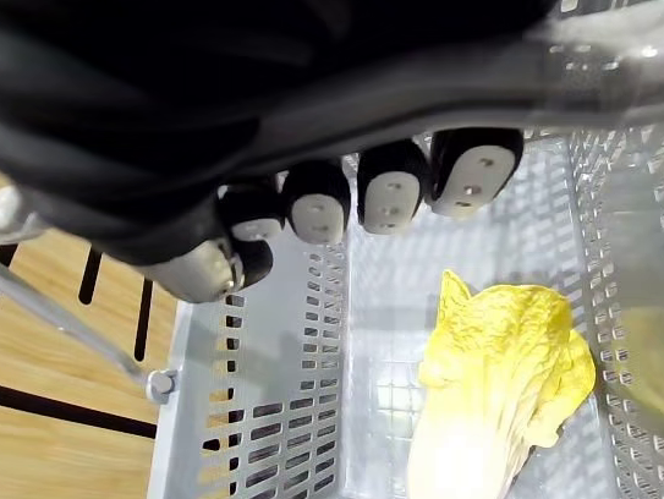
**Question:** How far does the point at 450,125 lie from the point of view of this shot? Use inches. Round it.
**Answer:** Approximately 3 inches.

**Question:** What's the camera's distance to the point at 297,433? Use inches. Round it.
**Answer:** Approximately 11 inches.

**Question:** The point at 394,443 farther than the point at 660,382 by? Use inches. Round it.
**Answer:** Approximately 6 inches.

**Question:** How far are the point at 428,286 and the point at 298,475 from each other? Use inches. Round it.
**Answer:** Approximately 8 inches.

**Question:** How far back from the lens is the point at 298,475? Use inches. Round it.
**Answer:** Approximately 11 inches.

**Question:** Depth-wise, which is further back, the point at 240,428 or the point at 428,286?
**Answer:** The point at 428,286.

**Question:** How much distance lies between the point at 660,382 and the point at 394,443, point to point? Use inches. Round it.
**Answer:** Approximately 8 inches.

